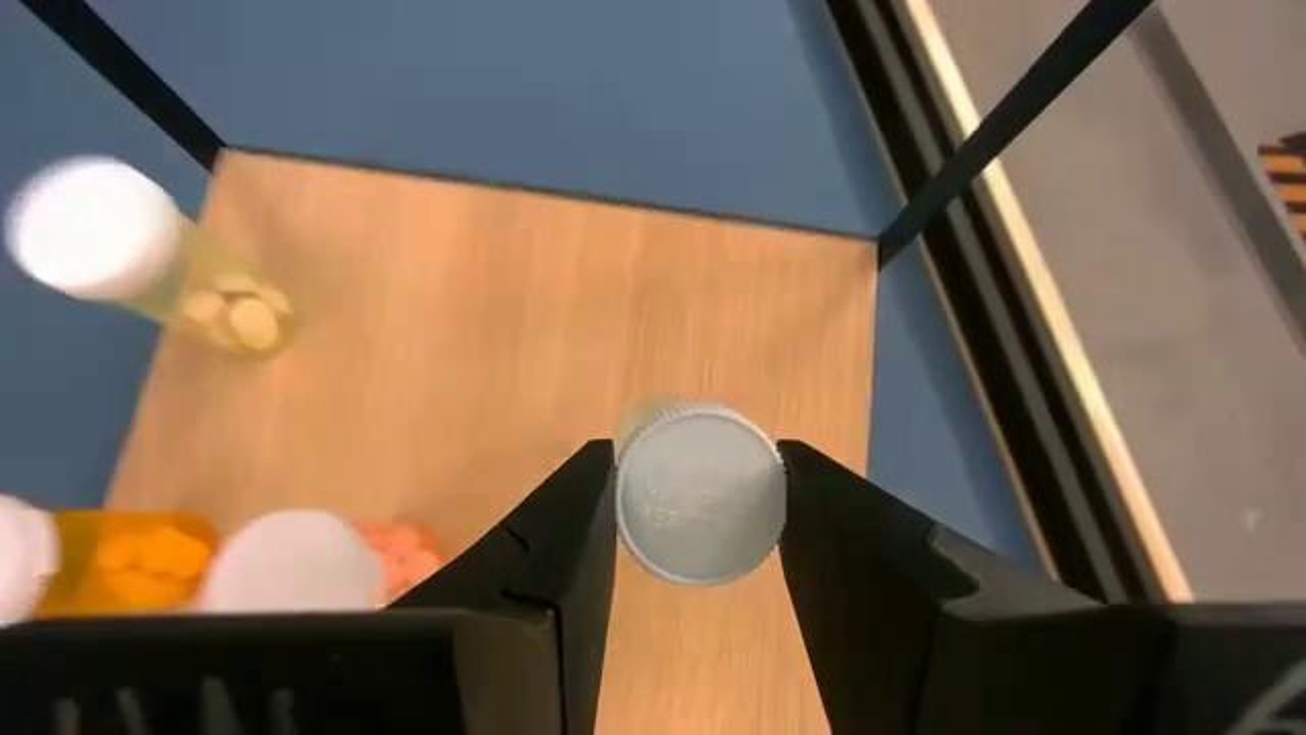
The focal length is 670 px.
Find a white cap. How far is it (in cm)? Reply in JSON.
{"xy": [92, 217], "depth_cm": 12.2}
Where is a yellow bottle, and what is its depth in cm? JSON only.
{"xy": [92, 562], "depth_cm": 13.5}
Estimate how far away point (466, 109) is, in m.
0.245
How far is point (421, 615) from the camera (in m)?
0.037
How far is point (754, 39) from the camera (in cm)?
26.1
